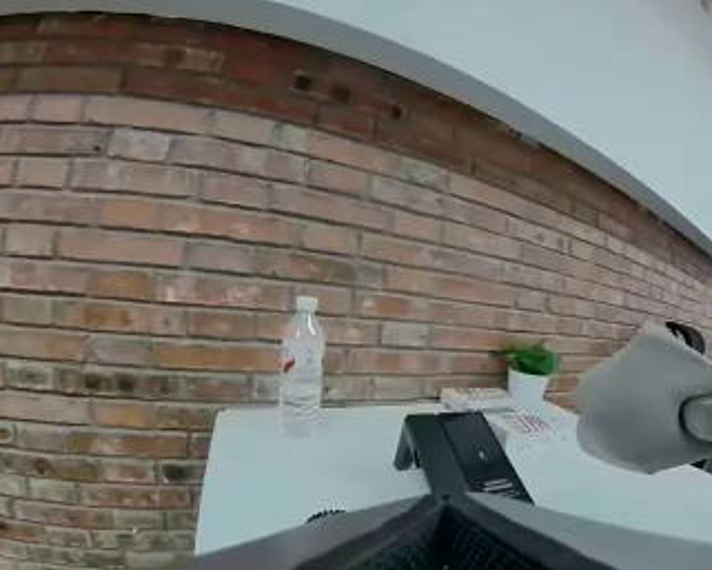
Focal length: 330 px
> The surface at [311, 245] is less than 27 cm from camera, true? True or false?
False.
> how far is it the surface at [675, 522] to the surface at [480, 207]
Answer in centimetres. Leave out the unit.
72.7
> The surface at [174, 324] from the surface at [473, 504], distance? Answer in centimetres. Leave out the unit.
61.8
